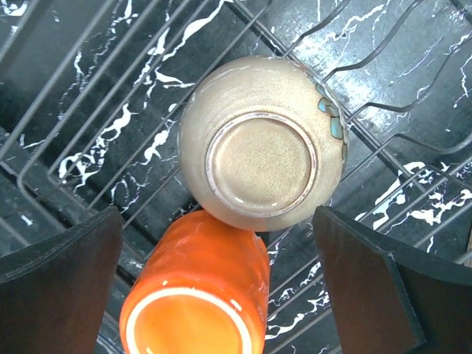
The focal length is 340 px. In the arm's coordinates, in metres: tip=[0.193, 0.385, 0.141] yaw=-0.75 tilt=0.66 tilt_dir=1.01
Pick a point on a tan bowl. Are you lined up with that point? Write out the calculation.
Tan bowl: at (263, 135)
Going straight down, the gripper lands at: (228, 189)
Error right in the picture: about 0.017 m
Error up in the picture: about 0.030 m
Picture right, in the arm's axes = (cos(yaw), sin(yaw)) = (cos(-0.75), sin(-0.75)) = (0.732, -0.682)
Picture up, in the arm's axes = (-sin(yaw), cos(yaw)) = (0.682, 0.732)
Move = error right * picture right + error up * picture up = 0.017 * (0.732, -0.682) + 0.030 * (0.682, 0.732) = (0.033, 0.010) m
New position = tip + move = (0.193, 0.385) + (0.033, 0.010) = (0.226, 0.395) m
Distance to move = sqrt(0.033^2 + 0.010^2) = 0.034 m
Lined up (within 0.02 m)? 0.034 >= 0.02, so no
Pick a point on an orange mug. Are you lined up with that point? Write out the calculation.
Orange mug: at (193, 311)
Going straight down, the gripper lands at: (228, 189)
Error right in the picture: about -0.016 m
Error up in the picture: about -0.062 m
Picture right, in the arm's axes = (cos(yaw), sin(yaw)) = (cos(-0.75), sin(-0.75)) = (0.732, -0.682)
Picture up, in the arm's axes = (-sin(yaw), cos(yaw)) = (0.682, 0.732)
Move = error right * picture right + error up * picture up = -0.016 * (0.732, -0.682) + (-0.062) * (0.682, 0.732) = (-0.054, -0.034) m
New position = tip + move = (0.193, 0.385) + (-0.054, -0.034) = (0.139, 0.351) m
Distance to move = sqrt((-0.054)^2 + (-0.034)^2) = 0.064 m
Lined up (within 0.02 m)? 0.064 >= 0.02, so no
